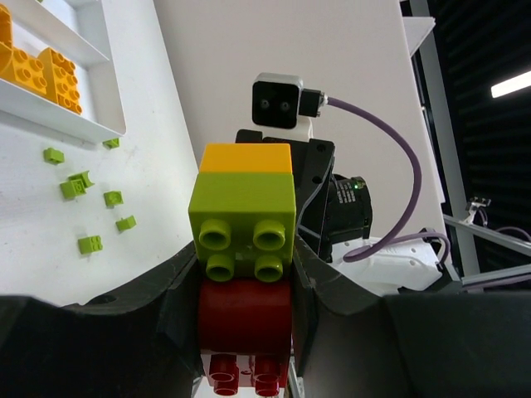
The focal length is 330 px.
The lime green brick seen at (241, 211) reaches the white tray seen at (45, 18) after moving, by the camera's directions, 203 millimeters left, 179 millimeters up and 205 millimeters forward.
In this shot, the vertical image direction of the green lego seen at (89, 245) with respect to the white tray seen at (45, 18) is down.
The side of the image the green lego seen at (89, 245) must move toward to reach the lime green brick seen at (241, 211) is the right.
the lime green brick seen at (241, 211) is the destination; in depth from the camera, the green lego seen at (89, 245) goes closer
